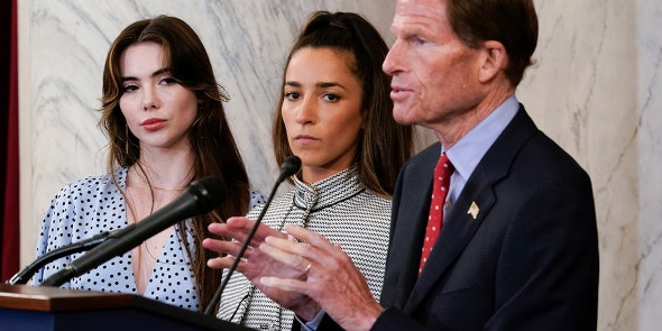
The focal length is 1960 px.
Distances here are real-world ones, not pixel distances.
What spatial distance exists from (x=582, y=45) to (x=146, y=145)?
1.48 metres

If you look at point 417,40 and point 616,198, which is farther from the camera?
point 616,198

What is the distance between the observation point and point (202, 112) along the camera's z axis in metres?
6.49

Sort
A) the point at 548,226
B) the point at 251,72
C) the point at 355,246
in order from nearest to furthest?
the point at 548,226, the point at 355,246, the point at 251,72

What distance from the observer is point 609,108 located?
6140 millimetres

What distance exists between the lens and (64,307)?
120 inches

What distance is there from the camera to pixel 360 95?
5.67 metres

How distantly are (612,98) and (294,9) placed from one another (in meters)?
1.33

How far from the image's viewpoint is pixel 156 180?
21.1 feet

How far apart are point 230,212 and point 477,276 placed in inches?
96.9

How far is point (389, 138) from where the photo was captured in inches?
223

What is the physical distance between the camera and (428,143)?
23.7 feet

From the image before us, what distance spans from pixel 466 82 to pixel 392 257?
465mm

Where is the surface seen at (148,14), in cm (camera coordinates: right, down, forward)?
(-65, -54, 702)

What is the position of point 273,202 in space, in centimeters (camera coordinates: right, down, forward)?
(-17, 11, 589)

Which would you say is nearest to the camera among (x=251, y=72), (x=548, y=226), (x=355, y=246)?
(x=548, y=226)

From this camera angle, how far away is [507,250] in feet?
12.7

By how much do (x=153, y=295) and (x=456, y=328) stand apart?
2.24m

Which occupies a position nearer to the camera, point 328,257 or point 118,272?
point 328,257

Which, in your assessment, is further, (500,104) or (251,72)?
(251,72)

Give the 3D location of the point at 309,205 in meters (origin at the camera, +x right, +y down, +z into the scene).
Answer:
(-0.06, 0.12, 5.58)

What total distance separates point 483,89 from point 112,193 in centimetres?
246

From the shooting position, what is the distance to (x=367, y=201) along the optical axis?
5.55 metres
